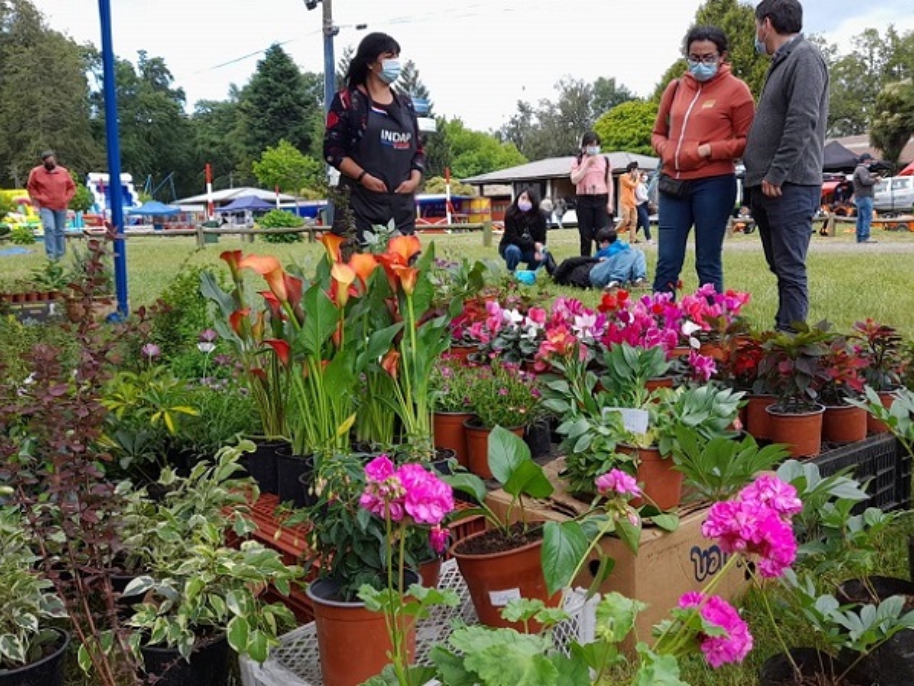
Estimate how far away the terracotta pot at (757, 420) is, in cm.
268.8
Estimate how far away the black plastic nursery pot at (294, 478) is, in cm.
225.8
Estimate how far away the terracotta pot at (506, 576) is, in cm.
172.6
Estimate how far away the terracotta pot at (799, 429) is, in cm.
251.4
